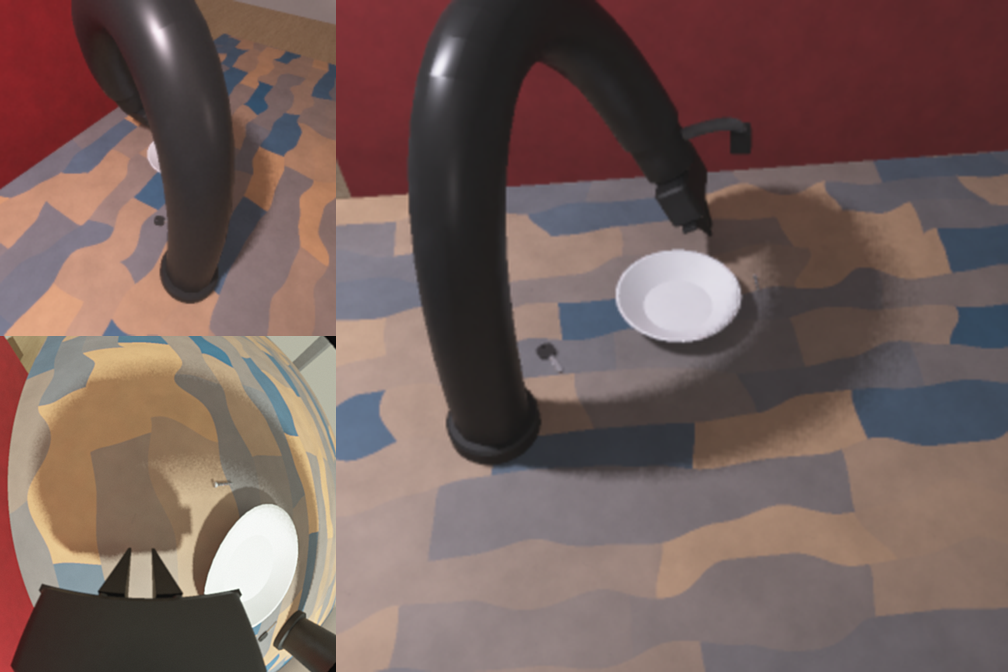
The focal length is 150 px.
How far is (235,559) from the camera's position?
0.139m

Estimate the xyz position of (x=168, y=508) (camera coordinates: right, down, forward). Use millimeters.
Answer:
(0, 4, 131)

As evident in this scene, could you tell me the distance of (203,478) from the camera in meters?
0.141

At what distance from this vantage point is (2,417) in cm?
23.0

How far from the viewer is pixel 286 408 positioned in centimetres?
20.2

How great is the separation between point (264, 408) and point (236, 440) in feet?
0.371

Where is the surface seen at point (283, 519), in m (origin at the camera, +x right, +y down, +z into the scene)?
(0.131, 0.017, 0.140)

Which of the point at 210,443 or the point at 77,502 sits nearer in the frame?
the point at 77,502

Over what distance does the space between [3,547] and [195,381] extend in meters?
0.573

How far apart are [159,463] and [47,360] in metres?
0.257

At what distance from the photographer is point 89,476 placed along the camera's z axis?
117mm

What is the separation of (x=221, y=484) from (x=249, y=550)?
76 mm

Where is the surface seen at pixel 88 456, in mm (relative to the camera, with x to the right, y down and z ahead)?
(-69, -43, 118)

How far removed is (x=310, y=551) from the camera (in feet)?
0.612

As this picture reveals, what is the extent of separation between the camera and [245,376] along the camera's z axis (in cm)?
18.2

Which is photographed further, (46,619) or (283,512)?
(283,512)

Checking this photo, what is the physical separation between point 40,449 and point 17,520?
0.245ft

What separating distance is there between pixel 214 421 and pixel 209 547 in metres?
0.132

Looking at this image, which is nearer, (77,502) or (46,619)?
(46,619)

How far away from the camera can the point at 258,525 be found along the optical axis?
142mm

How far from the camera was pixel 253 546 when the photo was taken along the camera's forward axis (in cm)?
14.5

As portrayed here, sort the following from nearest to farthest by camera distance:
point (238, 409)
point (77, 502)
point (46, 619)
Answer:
point (46, 619)
point (77, 502)
point (238, 409)

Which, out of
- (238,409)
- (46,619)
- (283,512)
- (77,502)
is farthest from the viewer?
(238,409)
